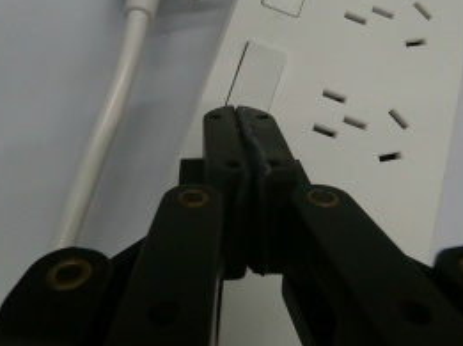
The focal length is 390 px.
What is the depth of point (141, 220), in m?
0.138
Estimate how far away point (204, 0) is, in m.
0.159
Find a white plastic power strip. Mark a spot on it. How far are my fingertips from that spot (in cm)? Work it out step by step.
Where the fingertips would meet: at (243, 143), depth ~ 11.2 cm
White plastic power strip: at (341, 54), depth ~ 13.3 cm
Ahead = object depth - fingertip depth = 13.3 - 11.2 = 2.1 cm
Right of the fingertips ~ 3.6 cm
Down from the fingertips ~ -3.1 cm
Straight-line distance = sqrt(ahead**2 + right**2 + down**2) = sqrt(2.1**2 + 3.6**2 + (-3.1)**2) = 5.2 cm
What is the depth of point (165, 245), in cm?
6.2
